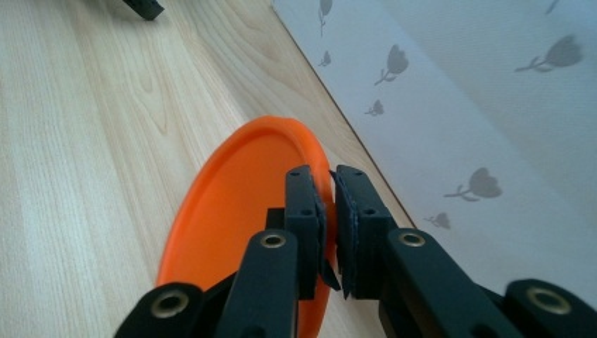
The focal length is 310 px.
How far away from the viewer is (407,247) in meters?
0.069

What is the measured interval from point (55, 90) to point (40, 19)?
0.316 feet

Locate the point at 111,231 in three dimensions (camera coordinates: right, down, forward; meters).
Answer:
(-0.127, 0.042, 0.209)

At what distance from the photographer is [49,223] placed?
8.07 inches

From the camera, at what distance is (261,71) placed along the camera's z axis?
0.303m

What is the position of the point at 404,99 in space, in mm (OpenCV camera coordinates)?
(74, -49, 209)

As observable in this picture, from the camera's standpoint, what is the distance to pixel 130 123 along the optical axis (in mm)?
251

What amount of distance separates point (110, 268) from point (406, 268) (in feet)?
0.663

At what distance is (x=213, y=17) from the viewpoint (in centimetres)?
33.0

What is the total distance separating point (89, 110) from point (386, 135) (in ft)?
0.798

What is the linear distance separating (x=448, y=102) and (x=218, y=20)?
26.0 centimetres

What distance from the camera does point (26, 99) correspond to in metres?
0.248

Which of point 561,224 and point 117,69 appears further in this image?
point 117,69

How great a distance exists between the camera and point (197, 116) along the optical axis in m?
0.265

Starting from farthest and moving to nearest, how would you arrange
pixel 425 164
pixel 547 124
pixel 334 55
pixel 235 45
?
pixel 235 45
pixel 334 55
pixel 425 164
pixel 547 124

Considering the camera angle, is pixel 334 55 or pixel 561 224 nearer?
pixel 561 224

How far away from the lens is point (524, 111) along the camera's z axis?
14.3cm
